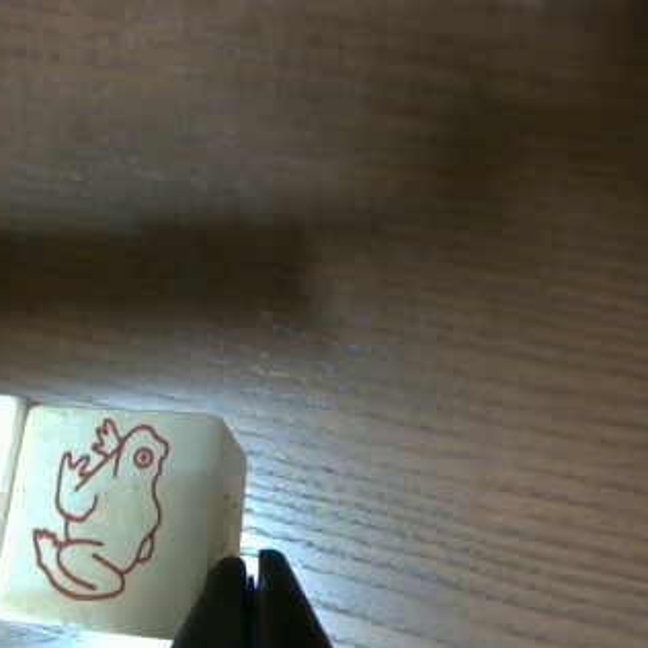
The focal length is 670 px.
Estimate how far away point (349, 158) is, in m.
0.155
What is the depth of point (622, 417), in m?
0.156
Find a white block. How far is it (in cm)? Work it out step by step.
Position in the image: (128, 491)
Edge pixels: (108, 631), (134, 413)
Span in the image = √((134 - 108)² + (631 - 413)²) = 220 px
Actual span ≈ 3.0 cm
Distance from the camera = focal length × actual span / span in the image = 670 × 3.0 / 220 = 9.1 cm
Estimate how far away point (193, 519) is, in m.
0.091
